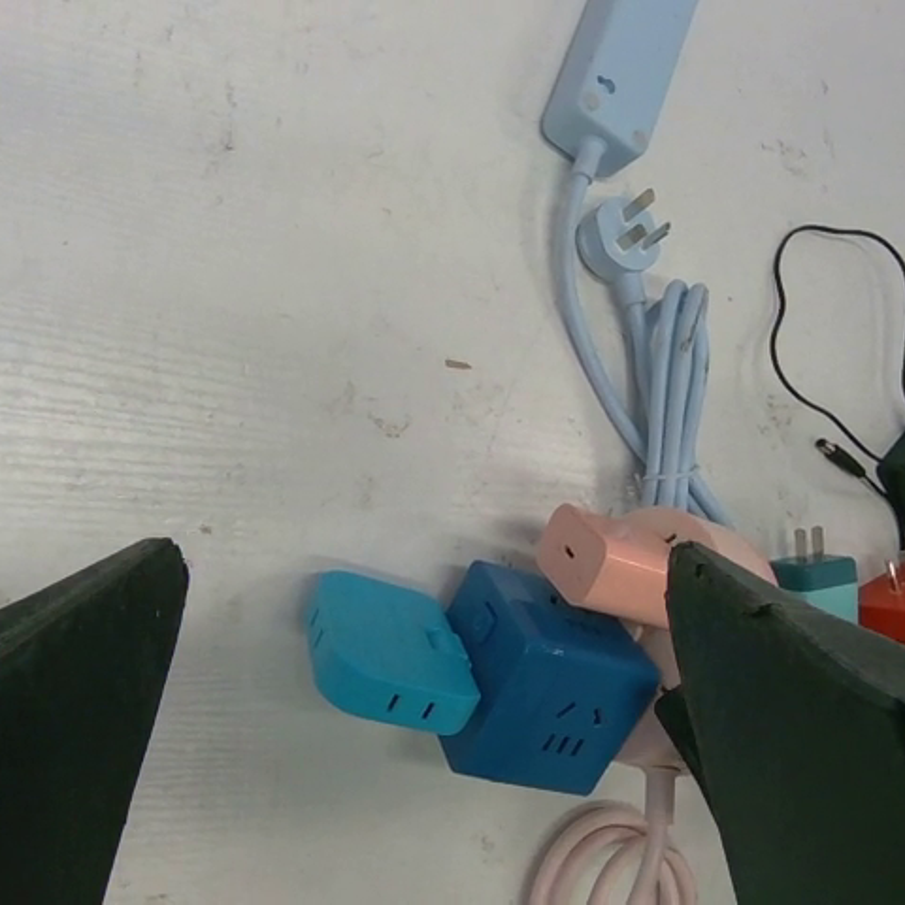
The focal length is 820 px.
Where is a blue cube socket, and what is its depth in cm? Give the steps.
Location: (568, 677)
Edge pixels: (524, 784), (563, 600)
Apparent span = √((563 - 524)² + (784 - 600)²) = 188 px
True span ≈ 6.6 cm
Distance = focal length · true span / apparent span = 820 · 6.6 / 188 = 28.8 cm
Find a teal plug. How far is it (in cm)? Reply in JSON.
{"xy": [817, 575], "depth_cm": 40.3}
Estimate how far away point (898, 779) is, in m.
0.07
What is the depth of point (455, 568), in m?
0.34
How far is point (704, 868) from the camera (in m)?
0.39
